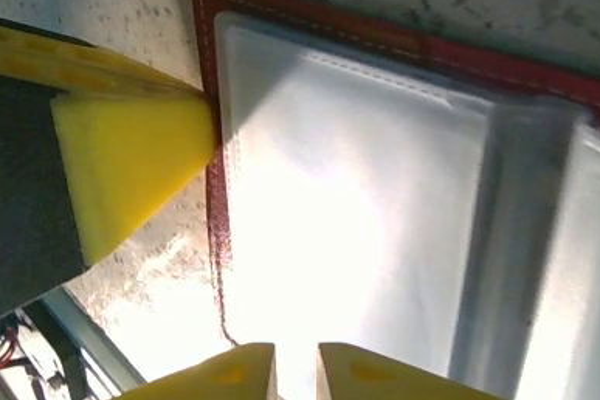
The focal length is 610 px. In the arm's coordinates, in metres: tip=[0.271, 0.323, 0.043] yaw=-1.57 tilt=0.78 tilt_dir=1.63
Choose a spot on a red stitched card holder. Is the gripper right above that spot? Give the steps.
Red stitched card holder: at (411, 202)
Going straight down, the gripper lands at: (407, 281)
Error right in the image: about -0.001 m
Error up in the image: about 0.017 m
Image right, in the arm's axes = (cos(yaw), sin(yaw)) = (cos(-1.57), sin(-1.57)) = (0.001, -1.000)
Image up, in the arm's axes = (-sin(yaw), cos(yaw)) = (1.000, 0.001)
Move = error right * image right + error up * image up = -0.001 * (0.001, -1.000) + 0.017 * (1.000, 0.001) = (0.017, 0.001) m
Goal = tip + move = (0.271, 0.323) + (0.017, 0.001) = (0.288, 0.324) m
Length of the move = sqrt(0.017^2 + 0.001^2) = 0.017 m
Lined up (within 0.02 m)? 0.017 < 0.02, so yes
